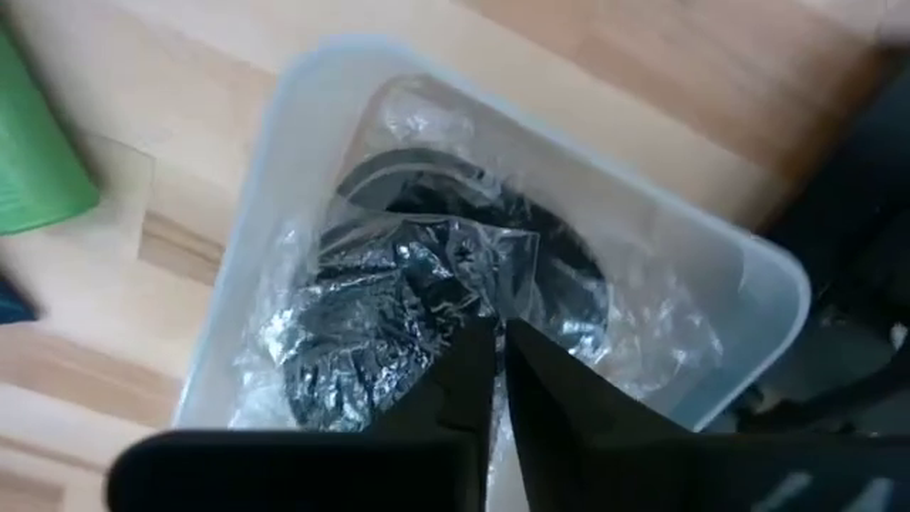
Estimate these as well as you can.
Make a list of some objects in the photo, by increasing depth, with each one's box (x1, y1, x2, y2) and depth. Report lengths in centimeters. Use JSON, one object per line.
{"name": "black object", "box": [279, 148, 609, 431], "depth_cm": 12.6}
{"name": "black object in plastic bag", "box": [282, 212, 537, 431], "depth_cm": 12.7}
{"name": "black object in plastic bag", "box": [338, 148, 609, 361], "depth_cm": 13.1}
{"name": "clear plastic container", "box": [176, 37, 809, 430], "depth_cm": 19.0}

